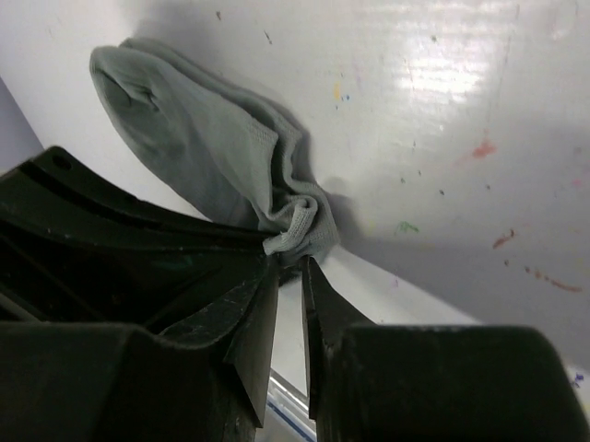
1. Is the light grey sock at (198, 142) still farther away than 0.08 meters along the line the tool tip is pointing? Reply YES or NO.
NO.
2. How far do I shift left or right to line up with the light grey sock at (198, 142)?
4.4 centimeters to the left.
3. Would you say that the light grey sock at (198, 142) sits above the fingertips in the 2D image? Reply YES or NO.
YES.
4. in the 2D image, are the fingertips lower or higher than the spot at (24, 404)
Higher.
